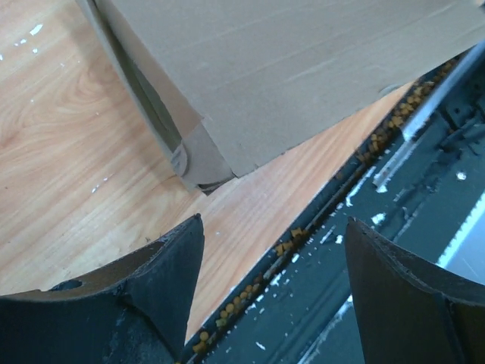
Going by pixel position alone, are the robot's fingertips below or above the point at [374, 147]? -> Below
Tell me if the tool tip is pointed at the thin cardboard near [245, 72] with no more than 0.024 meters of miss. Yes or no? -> No
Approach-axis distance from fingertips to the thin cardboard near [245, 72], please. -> 6.5 centimeters
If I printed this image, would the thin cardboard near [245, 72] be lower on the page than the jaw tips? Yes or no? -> No
